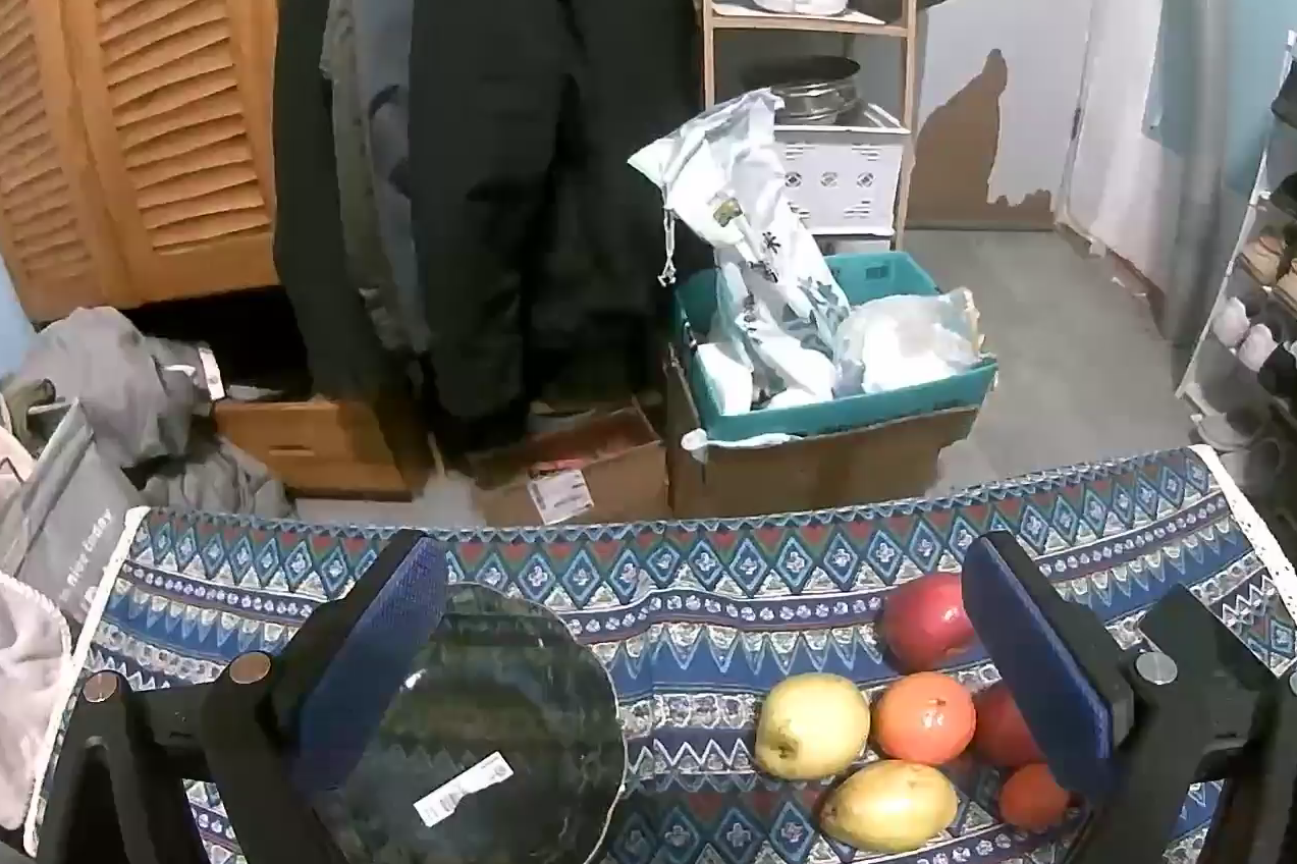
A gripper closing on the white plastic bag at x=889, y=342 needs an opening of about 10.5 centimetres.
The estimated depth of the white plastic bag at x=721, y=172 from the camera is 63.5 centimetres.
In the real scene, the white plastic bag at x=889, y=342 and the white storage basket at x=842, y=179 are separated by 26.6 centimetres, point to point.
